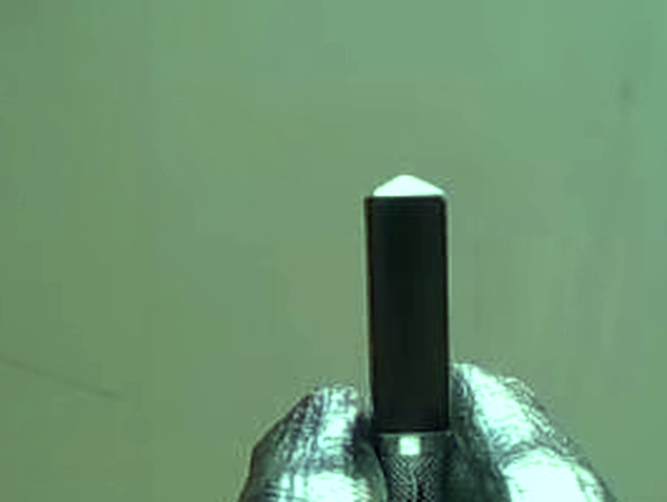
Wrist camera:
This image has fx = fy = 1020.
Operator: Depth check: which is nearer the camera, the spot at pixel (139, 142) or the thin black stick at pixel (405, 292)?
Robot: The thin black stick at pixel (405, 292)
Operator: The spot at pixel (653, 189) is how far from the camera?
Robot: 34 cm
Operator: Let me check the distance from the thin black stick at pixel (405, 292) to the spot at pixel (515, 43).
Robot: 28 cm
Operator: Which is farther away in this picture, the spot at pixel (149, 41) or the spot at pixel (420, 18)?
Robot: The spot at pixel (149, 41)
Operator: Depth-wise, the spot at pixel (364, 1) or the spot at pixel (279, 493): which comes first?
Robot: The spot at pixel (279, 493)
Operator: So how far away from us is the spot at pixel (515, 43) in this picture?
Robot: 35 cm
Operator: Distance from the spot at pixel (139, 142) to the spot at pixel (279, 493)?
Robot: 38 cm
